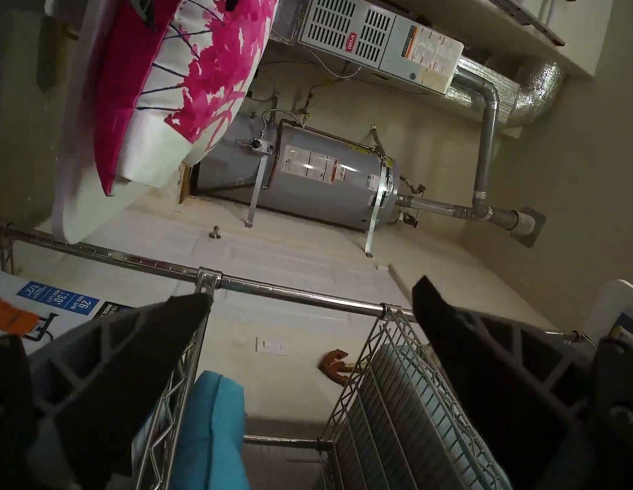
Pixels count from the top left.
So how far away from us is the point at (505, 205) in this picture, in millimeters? Approx. 2678 millimeters
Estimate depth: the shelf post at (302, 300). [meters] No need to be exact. Approx. 0.59 meters
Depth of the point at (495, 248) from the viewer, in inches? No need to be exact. Approx. 106 inches
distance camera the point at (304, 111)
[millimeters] Approx. 2370 millimeters
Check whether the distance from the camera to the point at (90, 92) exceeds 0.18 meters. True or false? True
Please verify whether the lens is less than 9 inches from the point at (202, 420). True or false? False
